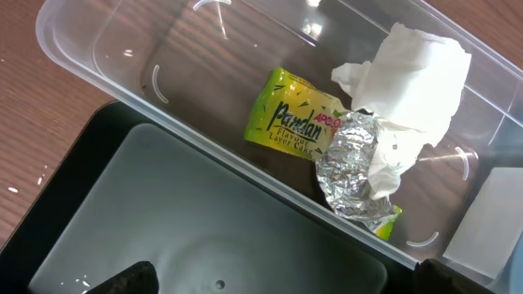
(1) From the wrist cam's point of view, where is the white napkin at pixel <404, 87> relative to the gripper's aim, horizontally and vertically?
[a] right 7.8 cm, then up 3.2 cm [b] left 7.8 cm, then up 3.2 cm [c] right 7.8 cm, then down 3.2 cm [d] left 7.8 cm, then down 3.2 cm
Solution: [a] right 7.8 cm, then up 3.2 cm
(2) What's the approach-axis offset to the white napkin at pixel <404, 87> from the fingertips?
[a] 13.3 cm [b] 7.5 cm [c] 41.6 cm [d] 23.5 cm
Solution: [a] 13.3 cm
